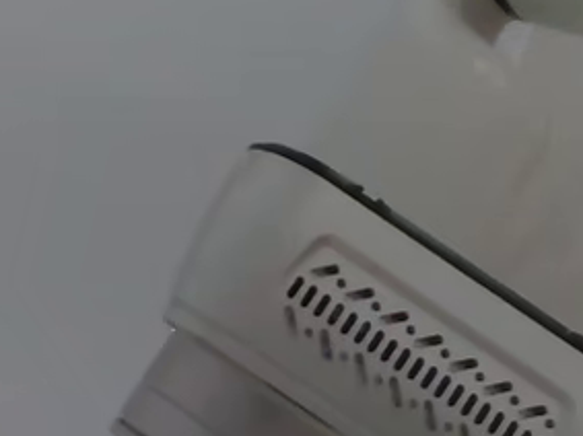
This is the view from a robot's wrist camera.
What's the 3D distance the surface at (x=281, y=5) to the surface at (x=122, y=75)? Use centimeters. around 13.3 cm
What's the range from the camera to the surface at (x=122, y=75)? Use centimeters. around 96.9 cm
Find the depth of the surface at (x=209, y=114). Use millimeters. around 961 mm
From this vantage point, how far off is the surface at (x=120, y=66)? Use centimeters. around 96.9 cm
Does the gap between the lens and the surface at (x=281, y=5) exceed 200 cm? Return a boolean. false
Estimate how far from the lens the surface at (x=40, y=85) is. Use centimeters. around 97.3 cm
